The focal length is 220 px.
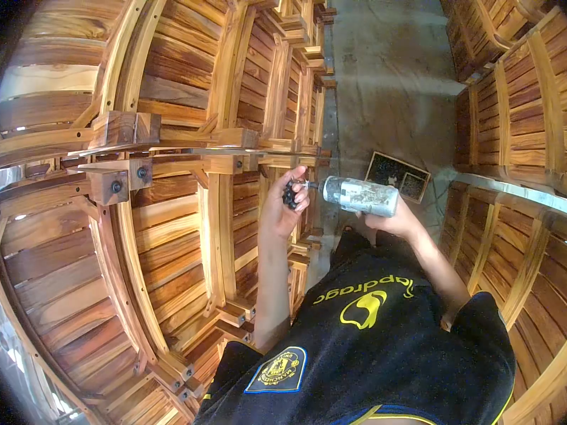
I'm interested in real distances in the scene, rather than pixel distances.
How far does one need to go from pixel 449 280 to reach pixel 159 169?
1.960 ft

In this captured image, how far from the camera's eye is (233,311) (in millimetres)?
616

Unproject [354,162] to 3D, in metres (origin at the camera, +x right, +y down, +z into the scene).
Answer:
(0.411, -0.293, 1.205)

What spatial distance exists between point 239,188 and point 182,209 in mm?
248

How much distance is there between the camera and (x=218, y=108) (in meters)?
0.476

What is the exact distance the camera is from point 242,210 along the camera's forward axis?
0.730 meters

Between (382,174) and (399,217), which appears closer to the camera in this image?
(399,217)

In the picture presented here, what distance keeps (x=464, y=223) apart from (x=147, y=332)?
1256 mm

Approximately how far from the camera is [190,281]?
55.4cm

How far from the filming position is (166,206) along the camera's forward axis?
1.478 ft

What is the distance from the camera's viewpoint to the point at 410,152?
3.409 feet

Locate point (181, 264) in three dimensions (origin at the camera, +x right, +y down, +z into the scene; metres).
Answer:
(-0.268, 0.135, 0.513)

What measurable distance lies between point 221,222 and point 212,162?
168mm

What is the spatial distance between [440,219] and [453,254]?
29.5 centimetres

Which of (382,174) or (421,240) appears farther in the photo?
(382,174)

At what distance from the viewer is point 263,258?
1.258 ft

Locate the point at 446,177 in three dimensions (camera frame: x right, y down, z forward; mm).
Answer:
(920, -203, 971)

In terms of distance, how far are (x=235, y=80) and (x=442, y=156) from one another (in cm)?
111.3

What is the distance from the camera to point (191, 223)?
538mm

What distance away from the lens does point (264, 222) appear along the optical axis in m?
0.380
